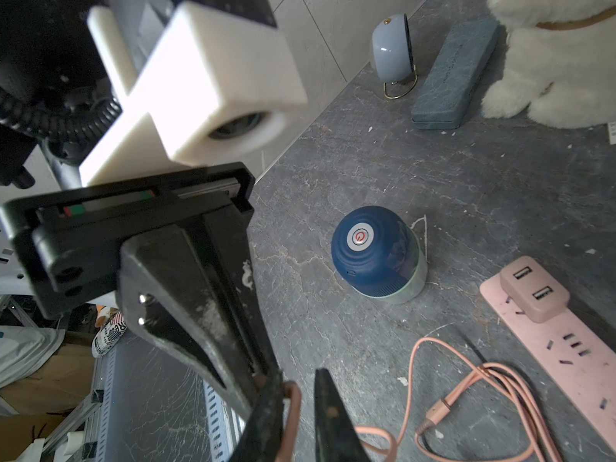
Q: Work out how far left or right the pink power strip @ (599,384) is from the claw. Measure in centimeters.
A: Right: 22.5 cm.
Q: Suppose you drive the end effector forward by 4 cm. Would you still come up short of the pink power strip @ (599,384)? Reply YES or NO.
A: YES.
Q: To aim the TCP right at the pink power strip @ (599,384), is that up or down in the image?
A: Down.
